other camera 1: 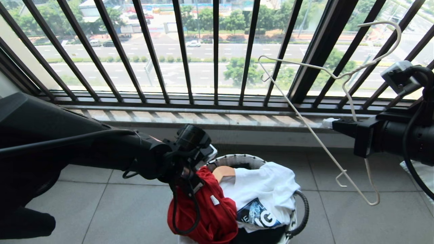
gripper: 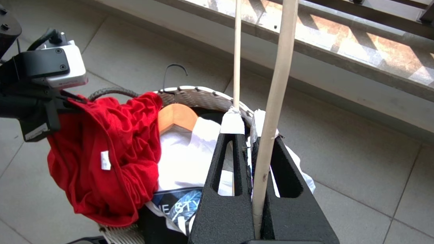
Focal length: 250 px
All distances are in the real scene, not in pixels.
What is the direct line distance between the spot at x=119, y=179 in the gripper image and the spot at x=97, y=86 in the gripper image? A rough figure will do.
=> Around 67 cm, point to point.
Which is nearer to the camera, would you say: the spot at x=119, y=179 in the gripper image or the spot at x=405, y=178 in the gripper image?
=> The closer one is the spot at x=119, y=179 in the gripper image.
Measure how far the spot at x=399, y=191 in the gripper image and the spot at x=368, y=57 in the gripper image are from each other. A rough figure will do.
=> approx 40 cm
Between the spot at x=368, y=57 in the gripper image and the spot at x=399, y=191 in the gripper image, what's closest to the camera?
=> That would be the spot at x=368, y=57 in the gripper image.
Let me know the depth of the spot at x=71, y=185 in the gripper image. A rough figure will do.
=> 41 cm from the camera.
